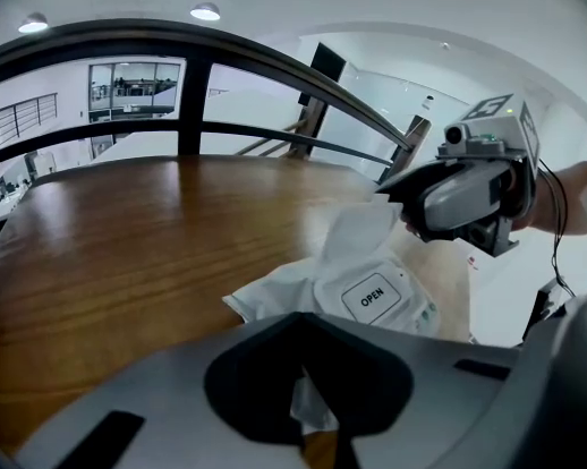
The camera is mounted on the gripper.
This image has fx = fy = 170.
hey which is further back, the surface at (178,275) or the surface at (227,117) The surface at (227,117)
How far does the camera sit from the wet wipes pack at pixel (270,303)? 0.119 meters
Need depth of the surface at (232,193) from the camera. 0.264 meters
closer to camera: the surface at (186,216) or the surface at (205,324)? The surface at (205,324)
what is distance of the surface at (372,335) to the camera 0.067 meters
